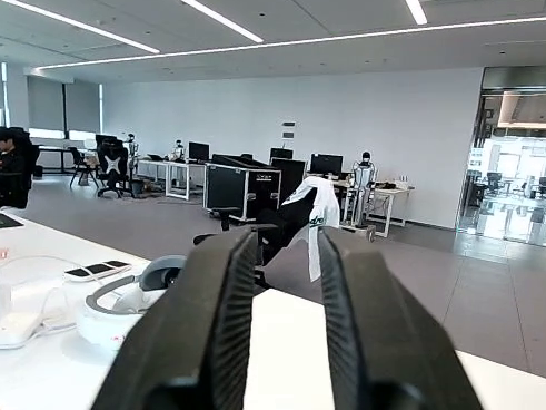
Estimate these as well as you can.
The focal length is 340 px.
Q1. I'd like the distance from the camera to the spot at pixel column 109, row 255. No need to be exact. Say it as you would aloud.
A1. One thousand fourteen millimetres

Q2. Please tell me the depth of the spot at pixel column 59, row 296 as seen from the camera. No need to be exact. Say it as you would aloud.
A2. Seven hundred thirty-six millimetres

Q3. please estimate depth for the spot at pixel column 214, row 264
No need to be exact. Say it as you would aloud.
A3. Seventy-two millimetres

